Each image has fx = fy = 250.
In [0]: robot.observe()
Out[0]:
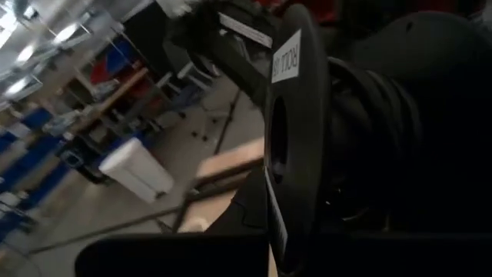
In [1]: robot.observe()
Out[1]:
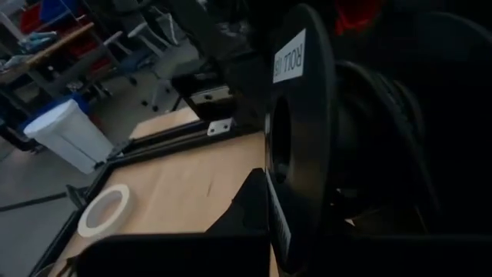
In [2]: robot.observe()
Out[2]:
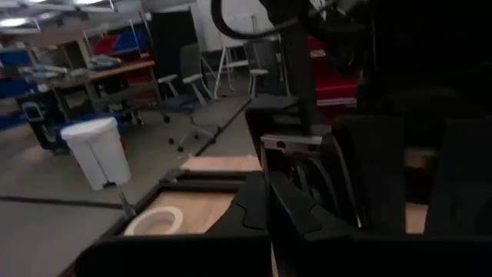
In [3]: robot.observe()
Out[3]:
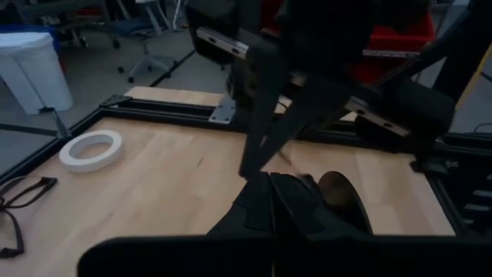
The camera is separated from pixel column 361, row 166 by 0.47 metres.
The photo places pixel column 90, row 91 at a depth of 2.48 metres.
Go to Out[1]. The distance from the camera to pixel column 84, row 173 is 2.43 metres.
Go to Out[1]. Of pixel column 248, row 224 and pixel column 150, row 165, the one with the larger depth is pixel column 150, row 165.
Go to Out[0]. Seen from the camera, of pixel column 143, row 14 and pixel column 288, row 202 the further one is pixel column 143, row 14.
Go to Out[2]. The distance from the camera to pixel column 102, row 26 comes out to 5.00 metres.
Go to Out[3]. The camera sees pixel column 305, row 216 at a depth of 0.07 metres.
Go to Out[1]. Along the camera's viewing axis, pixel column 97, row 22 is 3.27 metres out.
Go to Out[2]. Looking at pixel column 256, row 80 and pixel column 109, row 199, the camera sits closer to pixel column 109, row 199.
